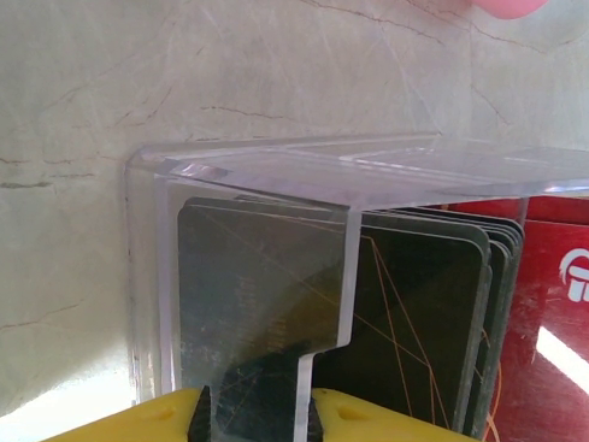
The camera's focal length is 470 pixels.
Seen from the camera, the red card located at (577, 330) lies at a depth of 9.7 cm.
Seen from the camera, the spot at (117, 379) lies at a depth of 10.1 cm.
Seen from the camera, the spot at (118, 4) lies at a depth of 8.3 cm.
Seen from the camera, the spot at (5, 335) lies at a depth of 8.4 cm.
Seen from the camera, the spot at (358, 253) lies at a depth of 8.2 cm.
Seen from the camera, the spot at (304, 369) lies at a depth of 8.3 cm.
